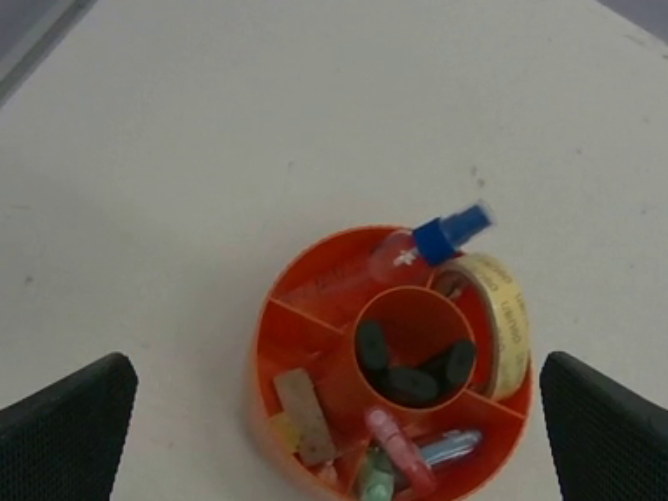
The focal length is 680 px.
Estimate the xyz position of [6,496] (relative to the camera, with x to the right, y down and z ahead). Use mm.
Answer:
(-48, 36, 99)

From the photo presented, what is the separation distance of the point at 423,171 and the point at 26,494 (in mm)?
424

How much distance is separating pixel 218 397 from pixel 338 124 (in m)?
0.22

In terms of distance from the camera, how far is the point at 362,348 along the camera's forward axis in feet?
0.99

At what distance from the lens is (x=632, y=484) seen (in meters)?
0.10

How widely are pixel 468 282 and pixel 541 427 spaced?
0.539ft

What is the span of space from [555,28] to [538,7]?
0.02 meters

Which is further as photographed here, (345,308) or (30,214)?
(30,214)

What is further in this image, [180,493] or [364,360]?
[180,493]

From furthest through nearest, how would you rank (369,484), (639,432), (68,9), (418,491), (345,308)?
(68,9), (345,308), (418,491), (369,484), (639,432)

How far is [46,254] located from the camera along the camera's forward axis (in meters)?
0.42

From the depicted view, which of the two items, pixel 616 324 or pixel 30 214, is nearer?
pixel 30 214

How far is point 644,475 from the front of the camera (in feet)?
0.31

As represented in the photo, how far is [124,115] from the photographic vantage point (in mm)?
467

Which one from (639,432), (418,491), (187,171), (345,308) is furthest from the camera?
(187,171)

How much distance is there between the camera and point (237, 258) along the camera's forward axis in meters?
0.44

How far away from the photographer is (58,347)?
1.310ft

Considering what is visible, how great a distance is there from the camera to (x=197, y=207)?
452mm

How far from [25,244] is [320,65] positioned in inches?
9.64

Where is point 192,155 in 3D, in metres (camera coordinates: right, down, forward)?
(-0.095, -0.063, 0.466)

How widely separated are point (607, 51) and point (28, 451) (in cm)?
60.3

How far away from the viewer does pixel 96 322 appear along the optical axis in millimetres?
409

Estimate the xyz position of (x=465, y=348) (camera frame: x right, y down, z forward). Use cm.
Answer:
(6.1, 4.6, 31.2)
